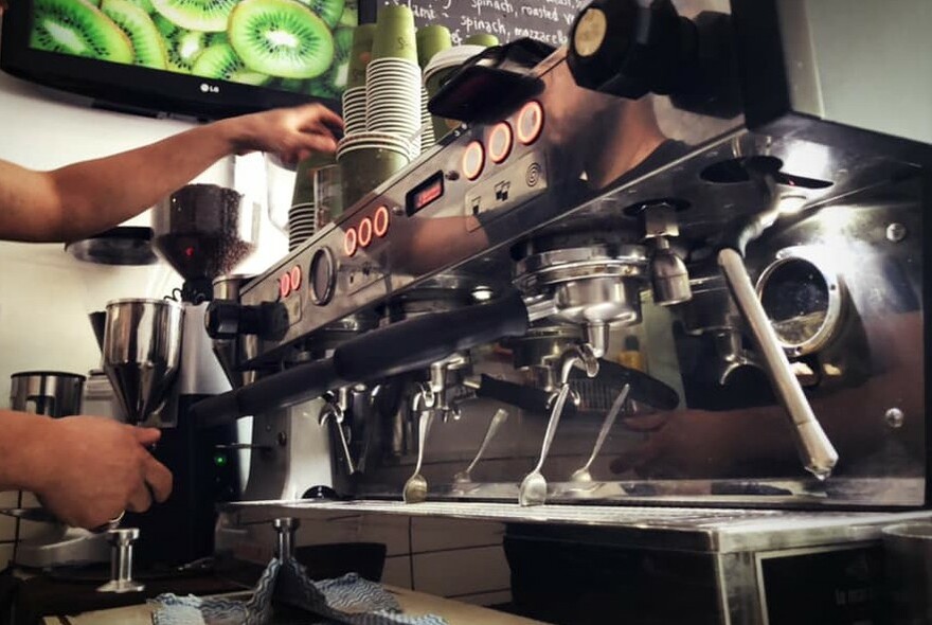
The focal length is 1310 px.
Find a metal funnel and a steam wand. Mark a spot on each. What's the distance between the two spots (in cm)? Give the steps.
Metal funnel: at (142, 353), depth ≈ 139.9 cm
Steam wand: at (767, 335), depth ≈ 81.7 cm
Difference across the image ≈ 53.4 cm
Depth difference = 139.9 - 81.7 = 58.2 cm
Straight-line distance = sqrt(difference across the image^2 + depth difference^2) = sqrt(53.4^2 + 58.2^2) = 79.0 cm
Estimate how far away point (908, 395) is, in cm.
87.2
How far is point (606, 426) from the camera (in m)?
1.033
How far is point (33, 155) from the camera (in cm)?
165.1
